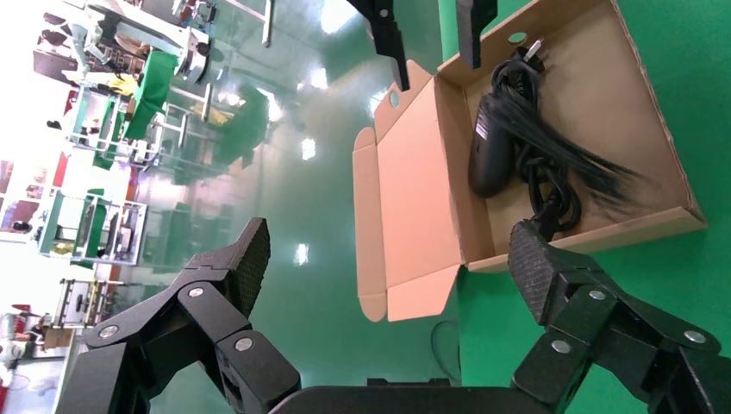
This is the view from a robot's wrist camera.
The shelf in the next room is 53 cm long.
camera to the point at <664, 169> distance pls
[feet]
Roughly 1.0 ft.
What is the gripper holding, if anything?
The gripper's jaws are open and it isn't holding anything.
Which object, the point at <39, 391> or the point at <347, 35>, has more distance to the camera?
The point at <39, 391>.
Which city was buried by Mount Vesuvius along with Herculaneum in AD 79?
Pompeii was buried along with Herculaneum in AD 79.
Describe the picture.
An open black gripper is above a green surface with an open cardboard box holding a black device and cables, with a shiny green floor and a cluttered workspace in the background.
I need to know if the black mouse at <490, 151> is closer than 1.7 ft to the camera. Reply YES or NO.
YES.
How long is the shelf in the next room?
The shelf in the next room is 53 cm long.
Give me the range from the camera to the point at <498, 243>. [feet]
Roughly 1.3 ft.
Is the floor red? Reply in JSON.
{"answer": "no"}
